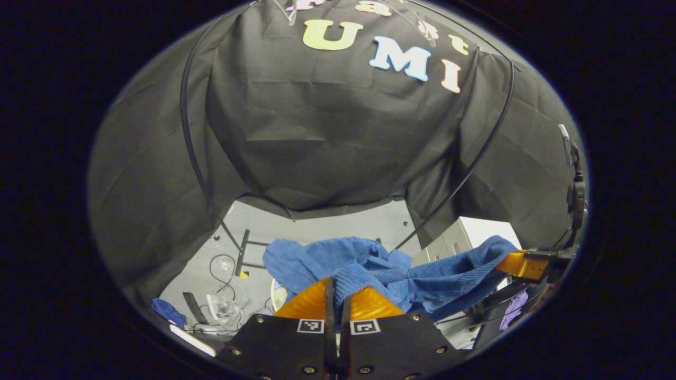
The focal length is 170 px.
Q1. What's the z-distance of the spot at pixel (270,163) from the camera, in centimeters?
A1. 91.1 centimeters

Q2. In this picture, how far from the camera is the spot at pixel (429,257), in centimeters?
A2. 74.0 centimeters

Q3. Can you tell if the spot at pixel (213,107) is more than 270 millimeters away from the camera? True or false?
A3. true

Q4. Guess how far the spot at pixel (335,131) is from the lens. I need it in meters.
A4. 0.806 meters

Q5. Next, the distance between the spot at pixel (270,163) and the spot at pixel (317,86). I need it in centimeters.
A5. 55.1 centimeters

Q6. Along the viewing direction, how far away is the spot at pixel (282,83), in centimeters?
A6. 63.0 centimeters

